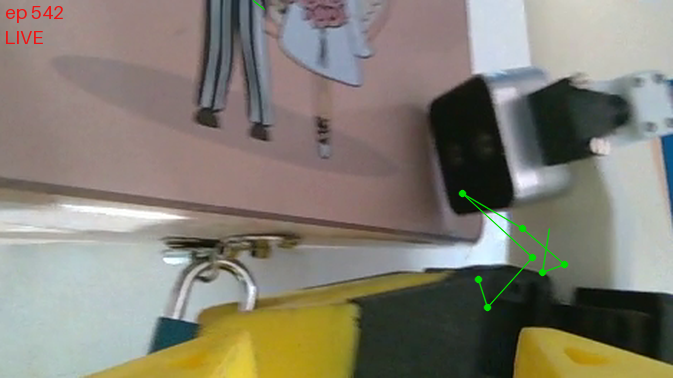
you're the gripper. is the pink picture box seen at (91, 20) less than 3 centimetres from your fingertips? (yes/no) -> no
